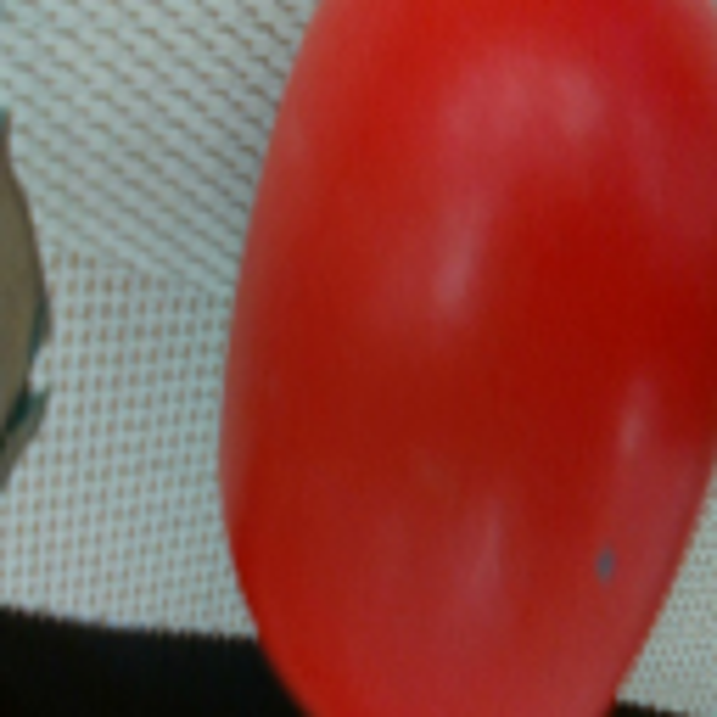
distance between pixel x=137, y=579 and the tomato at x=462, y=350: 7.3 cm
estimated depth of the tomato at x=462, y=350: 5.0 cm
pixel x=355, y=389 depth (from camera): 5.2 cm
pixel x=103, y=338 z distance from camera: 9.2 cm
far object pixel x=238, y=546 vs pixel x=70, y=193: Pixel x=70, y=193
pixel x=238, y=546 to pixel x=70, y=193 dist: 4.3 cm
